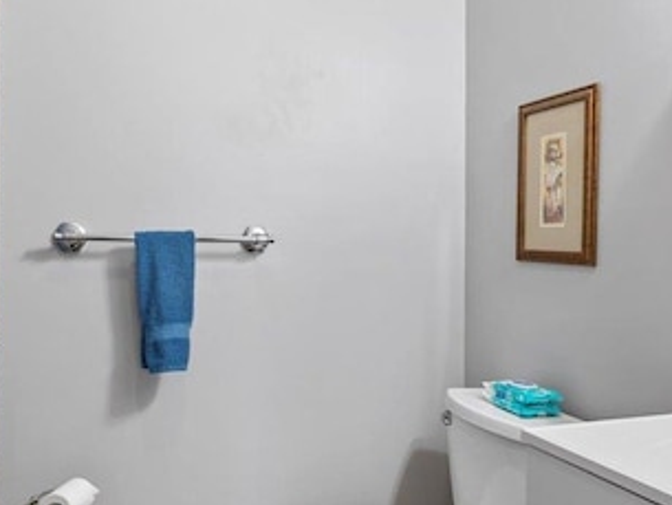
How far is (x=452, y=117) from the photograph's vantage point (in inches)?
78.5

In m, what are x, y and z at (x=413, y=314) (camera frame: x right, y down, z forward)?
(0.25, 0.20, 1.95)

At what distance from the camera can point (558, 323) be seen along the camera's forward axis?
1.63m

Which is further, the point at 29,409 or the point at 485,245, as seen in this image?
the point at 485,245

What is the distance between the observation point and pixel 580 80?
1.56 meters

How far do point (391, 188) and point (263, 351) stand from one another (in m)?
0.66

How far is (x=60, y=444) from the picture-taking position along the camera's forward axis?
1545 millimetres

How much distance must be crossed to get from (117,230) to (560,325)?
1233 mm

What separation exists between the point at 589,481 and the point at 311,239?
3.57ft

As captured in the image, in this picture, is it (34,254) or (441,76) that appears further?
(441,76)

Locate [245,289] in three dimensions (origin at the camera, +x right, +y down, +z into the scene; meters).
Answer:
(-0.27, 0.11, 1.74)

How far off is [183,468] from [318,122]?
43.3 inches

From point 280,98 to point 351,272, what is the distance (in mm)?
577

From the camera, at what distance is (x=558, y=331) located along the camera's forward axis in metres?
1.63

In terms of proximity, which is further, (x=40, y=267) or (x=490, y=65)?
(x=490, y=65)

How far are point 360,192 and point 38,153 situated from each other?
3.07 ft

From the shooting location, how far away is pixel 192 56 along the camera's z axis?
1.68 metres

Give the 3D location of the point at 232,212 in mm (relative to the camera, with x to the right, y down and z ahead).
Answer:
(-311, -117, 1723)

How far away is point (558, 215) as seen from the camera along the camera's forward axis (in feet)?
5.32

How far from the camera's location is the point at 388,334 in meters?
1.92

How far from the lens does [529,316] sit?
1.72 m
